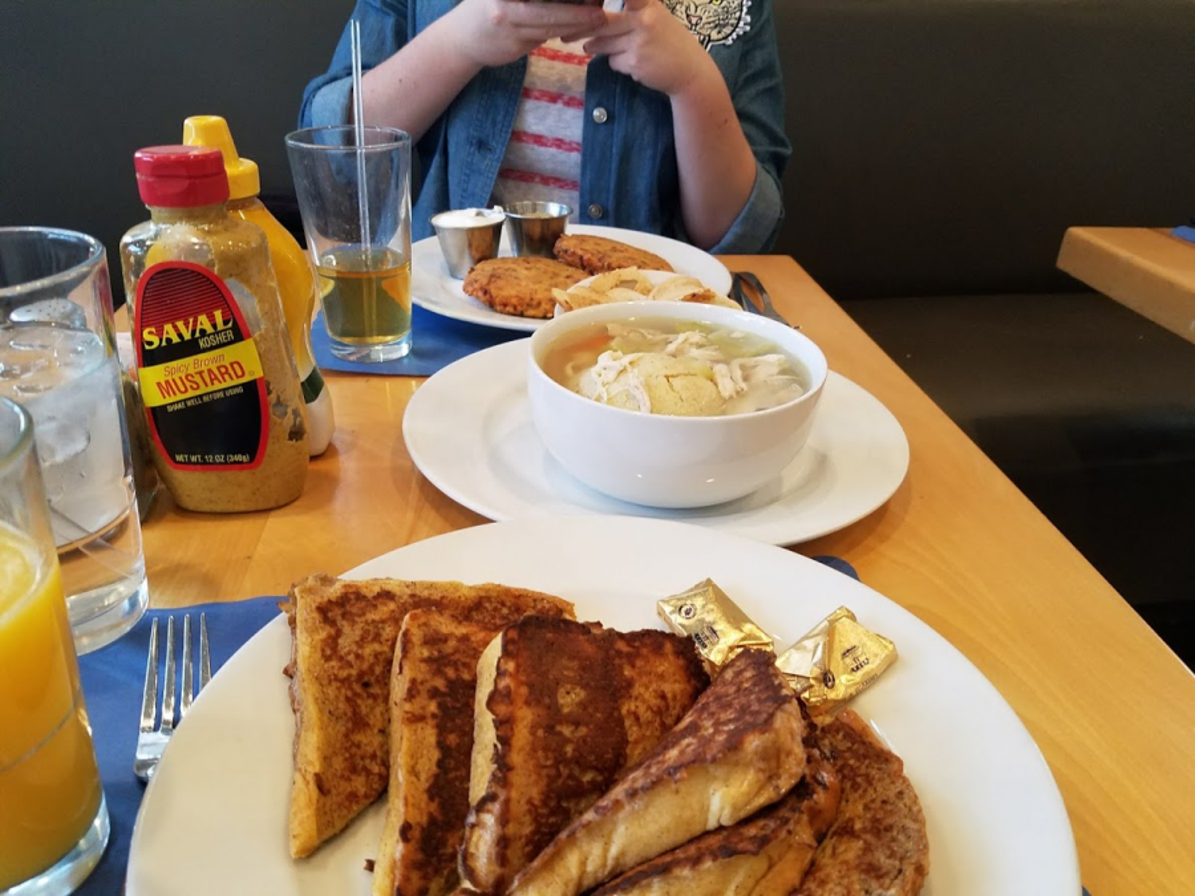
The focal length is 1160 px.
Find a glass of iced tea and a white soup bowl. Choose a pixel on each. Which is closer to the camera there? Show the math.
Glass of iced tea: pixel (359, 234), depth ≈ 72.5 cm
White soup bowl: pixel (671, 440), depth ≈ 53.4 cm
Depths: 53.4 < 72.5
Answer: white soup bowl
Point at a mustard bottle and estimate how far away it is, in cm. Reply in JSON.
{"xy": [211, 340], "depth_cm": 52.7}
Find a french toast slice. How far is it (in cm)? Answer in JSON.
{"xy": [361, 684], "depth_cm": 44.4}
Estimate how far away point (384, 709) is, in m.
0.444
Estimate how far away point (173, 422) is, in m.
0.540
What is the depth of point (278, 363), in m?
0.554
